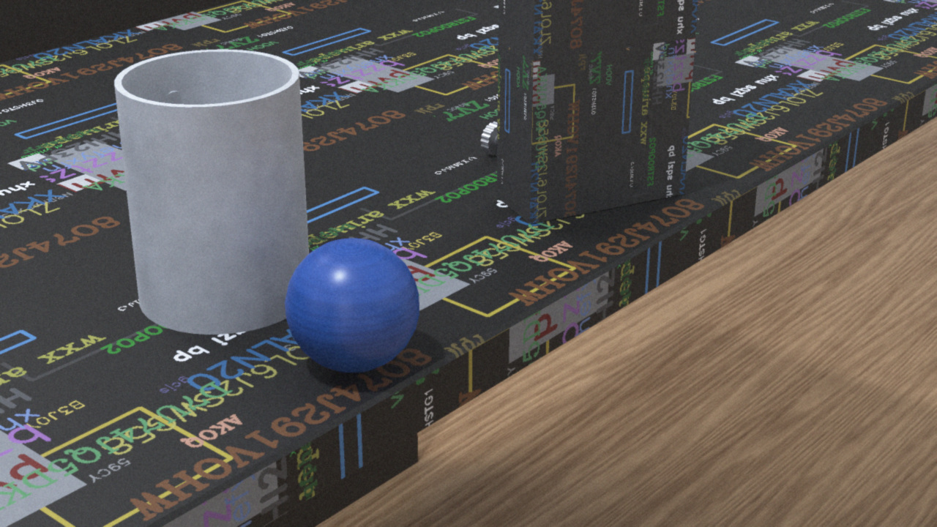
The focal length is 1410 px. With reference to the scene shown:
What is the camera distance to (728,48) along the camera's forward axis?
102.3 centimetres

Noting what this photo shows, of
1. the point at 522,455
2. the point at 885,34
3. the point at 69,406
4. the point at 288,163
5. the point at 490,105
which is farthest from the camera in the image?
the point at 522,455

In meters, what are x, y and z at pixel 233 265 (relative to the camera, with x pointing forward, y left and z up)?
(0.621, 0.103, -0.001)

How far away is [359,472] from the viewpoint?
176.6 centimetres

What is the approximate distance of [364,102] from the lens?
91.8 cm

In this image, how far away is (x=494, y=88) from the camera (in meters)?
0.943

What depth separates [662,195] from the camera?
0.772 meters

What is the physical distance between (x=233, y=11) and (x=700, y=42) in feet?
1.196

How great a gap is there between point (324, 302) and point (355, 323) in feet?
0.050

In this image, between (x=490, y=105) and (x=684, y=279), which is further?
(x=684, y=279)

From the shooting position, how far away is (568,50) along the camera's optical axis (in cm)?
71.0

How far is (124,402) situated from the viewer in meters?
0.582

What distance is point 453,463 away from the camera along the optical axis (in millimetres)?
1853

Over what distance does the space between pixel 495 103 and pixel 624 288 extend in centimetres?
24.0

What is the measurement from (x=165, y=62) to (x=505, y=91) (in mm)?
182

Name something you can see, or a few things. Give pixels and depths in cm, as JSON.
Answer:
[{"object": "ball", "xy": [352, 305], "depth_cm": 57.0}]

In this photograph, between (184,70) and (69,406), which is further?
(184,70)

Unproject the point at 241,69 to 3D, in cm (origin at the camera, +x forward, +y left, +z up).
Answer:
(66.0, 10.6, 9.0)
